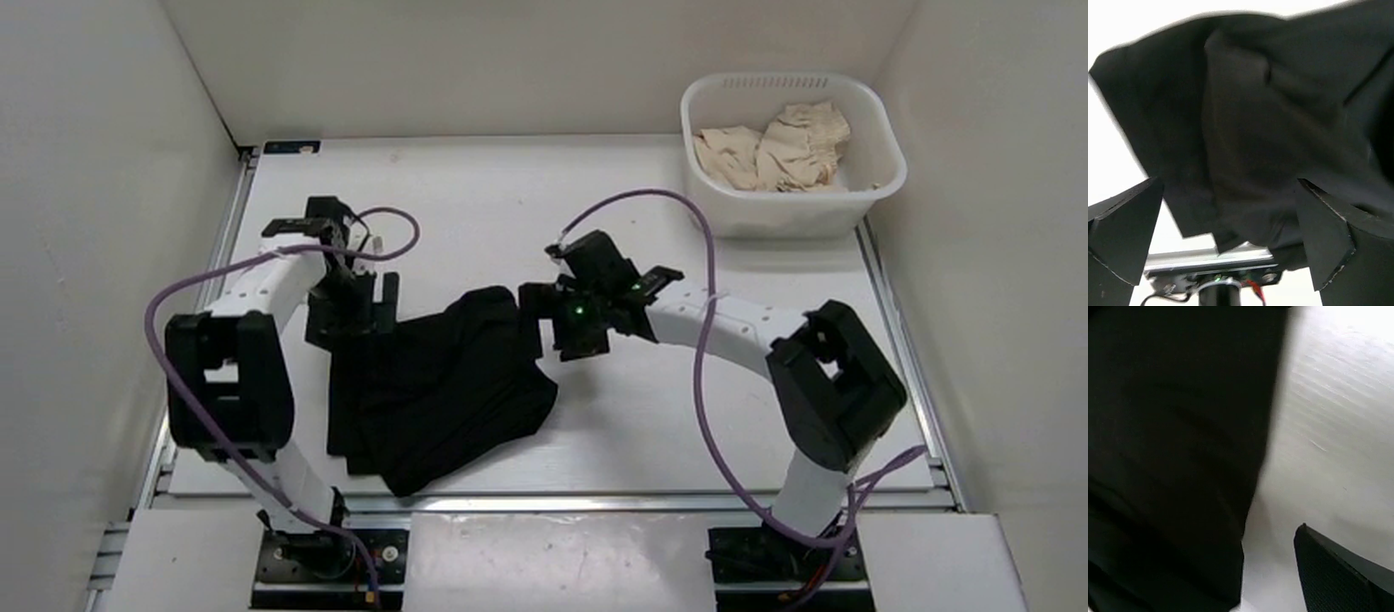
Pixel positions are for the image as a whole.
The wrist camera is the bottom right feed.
lateral gap from the gripper to the cloth at column 1132, row 449: Left 3.3cm
approach-axis distance from the gripper tips to the cloth at column 1132, row 449: 5.7cm
